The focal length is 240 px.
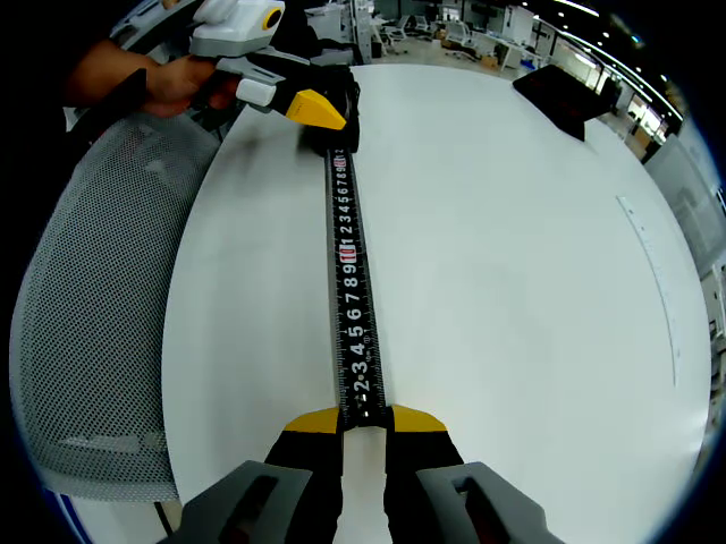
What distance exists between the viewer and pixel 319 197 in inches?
7.29

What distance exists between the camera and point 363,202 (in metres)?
0.180

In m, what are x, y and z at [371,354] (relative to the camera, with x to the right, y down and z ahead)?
(0.003, 0.033, 0.116)

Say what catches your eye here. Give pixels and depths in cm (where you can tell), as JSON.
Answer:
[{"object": "mesh chair", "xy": [103, 319]}, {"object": "blade", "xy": [346, 273], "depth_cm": 13.3}, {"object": "case", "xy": [351, 130], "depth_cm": 18.9}]

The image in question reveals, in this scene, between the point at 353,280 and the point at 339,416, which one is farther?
the point at 353,280

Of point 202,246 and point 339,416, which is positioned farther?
point 202,246

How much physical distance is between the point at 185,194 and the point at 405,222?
262mm

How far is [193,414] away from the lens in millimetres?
123

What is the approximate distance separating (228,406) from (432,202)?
0.212 metres

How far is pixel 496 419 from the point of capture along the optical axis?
116mm

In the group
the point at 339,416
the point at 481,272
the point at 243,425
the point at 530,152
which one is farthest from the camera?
the point at 530,152

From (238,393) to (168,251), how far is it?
181mm

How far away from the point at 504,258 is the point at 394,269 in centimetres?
8.4

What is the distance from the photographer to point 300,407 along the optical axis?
4.98 inches

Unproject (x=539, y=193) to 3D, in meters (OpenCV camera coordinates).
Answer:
(0.172, -0.095, 0.179)

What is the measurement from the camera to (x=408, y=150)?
0.671 feet

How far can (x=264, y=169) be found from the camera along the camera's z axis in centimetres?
21.0

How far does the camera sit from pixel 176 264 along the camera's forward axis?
0.172 m
